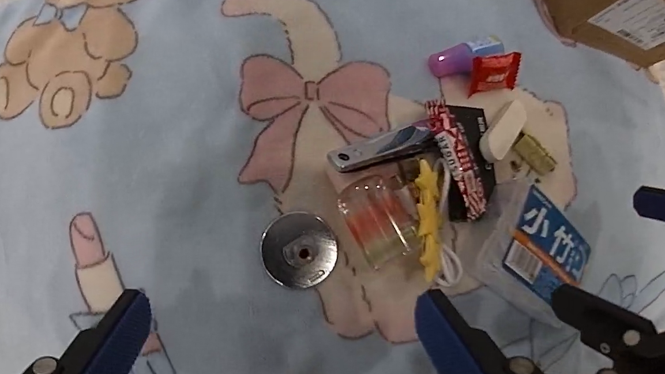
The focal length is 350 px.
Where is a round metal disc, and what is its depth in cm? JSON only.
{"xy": [299, 250], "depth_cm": 16.4}
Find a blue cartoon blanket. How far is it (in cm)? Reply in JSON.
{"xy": [132, 118], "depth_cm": 16.8}
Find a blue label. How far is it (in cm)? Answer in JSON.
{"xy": [545, 255], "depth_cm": 13.7}
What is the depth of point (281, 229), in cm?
16.5
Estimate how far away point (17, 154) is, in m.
0.159
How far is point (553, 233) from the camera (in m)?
0.139
